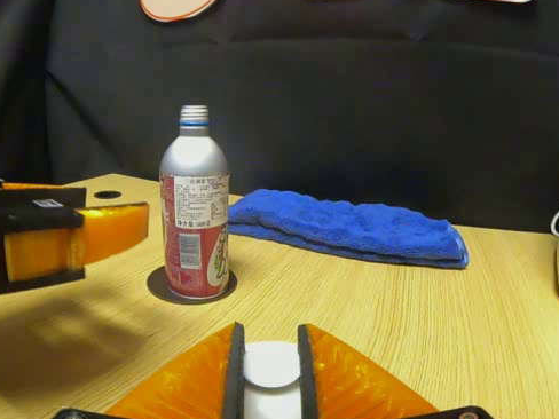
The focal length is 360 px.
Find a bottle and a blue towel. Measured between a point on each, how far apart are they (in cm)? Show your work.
Bottle: at (195, 163), depth ≈ 30.2 cm
Blue towel: at (357, 231), depth ≈ 44.7 cm
Gap in the image plane ≈ 20.0 cm
Depth gap = 44.7 - 30.2 = 14.5 cm
Total distance = √(gap in the image plane² + depth gap²) = √(20.0² + 14.5²) = 24.7 cm
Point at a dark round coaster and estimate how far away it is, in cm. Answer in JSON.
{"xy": [158, 285], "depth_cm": 34.9}
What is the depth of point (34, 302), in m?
0.290
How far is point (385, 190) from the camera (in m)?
0.550
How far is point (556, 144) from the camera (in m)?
0.389
